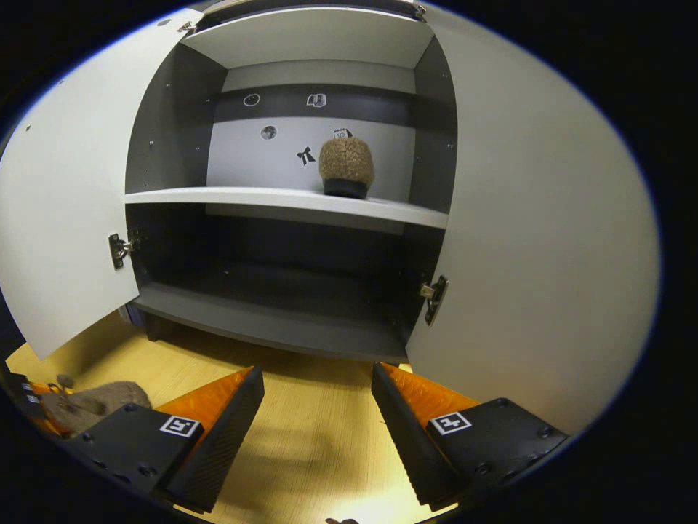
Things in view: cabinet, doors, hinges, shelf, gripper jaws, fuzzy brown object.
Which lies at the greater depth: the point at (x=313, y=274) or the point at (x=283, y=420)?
The point at (x=313, y=274)
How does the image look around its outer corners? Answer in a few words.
Black, with a curved fisheye edge
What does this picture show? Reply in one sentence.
A two-jawed gripper faces an open cabinet with a fuzzy brown object on its white shelf, above a light wooden surface.
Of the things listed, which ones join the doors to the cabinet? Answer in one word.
Hinges
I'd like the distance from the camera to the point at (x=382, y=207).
23.0cm
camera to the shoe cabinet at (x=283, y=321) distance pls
31.4cm
